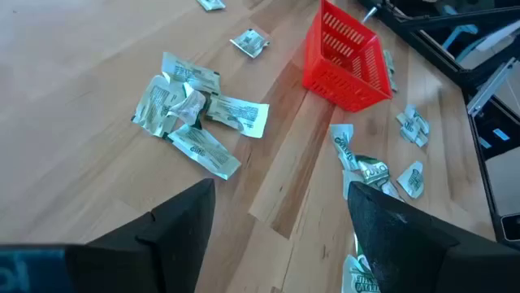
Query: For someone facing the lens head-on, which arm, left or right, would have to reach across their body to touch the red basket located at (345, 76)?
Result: right
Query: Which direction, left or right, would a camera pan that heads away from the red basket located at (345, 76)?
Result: left
